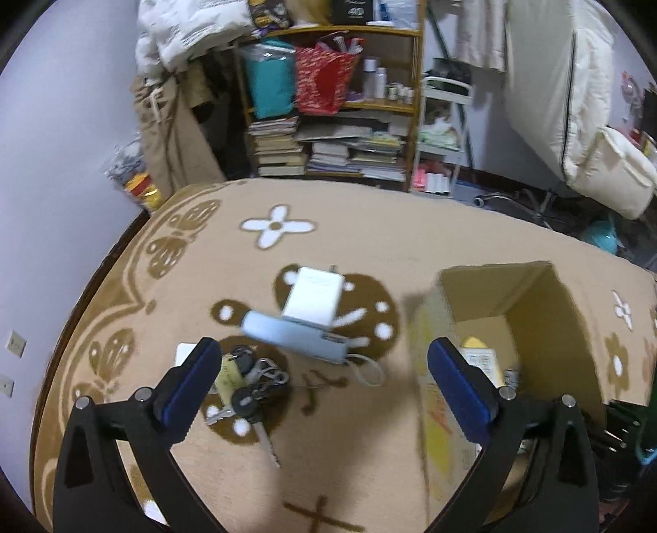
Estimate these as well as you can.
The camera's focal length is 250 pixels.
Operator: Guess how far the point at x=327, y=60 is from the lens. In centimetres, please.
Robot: 61.9 centimetres
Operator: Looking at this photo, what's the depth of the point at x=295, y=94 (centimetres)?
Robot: 77.6 centimetres
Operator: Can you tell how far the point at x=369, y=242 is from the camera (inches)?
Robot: 13.7 inches
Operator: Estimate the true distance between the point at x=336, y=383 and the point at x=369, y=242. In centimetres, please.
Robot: 19.5 centimetres
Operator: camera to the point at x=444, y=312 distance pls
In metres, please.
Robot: 0.166 metres
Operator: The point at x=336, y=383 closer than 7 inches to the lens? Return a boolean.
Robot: False
